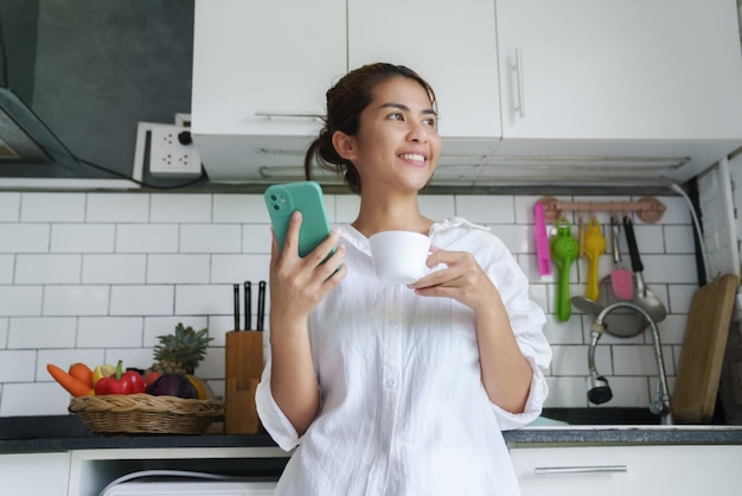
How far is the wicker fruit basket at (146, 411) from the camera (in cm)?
161.9
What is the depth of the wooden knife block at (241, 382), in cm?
186.0
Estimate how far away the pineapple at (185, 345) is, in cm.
203.1
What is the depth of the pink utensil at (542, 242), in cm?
231.1
